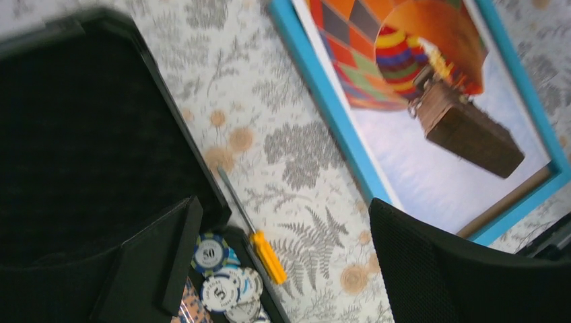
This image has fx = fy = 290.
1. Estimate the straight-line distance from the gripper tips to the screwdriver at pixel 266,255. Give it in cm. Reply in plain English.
From the fingertips, the distance to the screwdriver at pixel 266,255 comes to 22.0 cm.
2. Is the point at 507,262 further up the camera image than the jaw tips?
No.
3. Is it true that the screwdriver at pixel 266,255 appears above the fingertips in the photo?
No.
